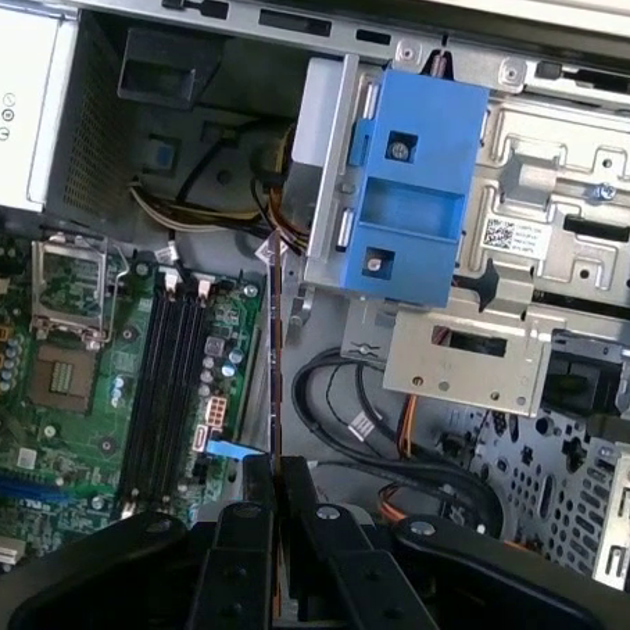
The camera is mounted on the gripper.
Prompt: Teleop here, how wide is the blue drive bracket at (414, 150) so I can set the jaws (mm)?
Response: 39 millimeters

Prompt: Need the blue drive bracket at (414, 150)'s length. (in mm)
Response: 82 millimeters

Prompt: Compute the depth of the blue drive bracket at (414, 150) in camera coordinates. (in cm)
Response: 20.2 centimeters

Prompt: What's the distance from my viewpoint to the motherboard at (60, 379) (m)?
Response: 0.361 meters

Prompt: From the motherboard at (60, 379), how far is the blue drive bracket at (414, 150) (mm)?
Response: 264 millimeters

